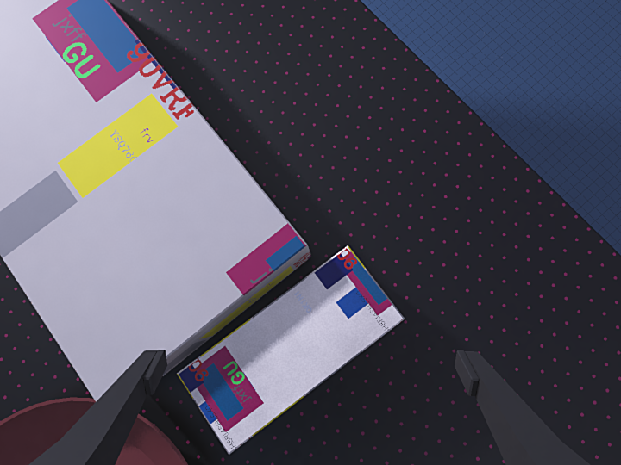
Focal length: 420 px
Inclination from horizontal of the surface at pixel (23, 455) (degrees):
31°
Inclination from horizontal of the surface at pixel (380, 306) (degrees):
0°
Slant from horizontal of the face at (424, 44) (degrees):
0°
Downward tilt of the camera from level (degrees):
79°
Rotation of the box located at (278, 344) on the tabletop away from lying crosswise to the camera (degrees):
37°
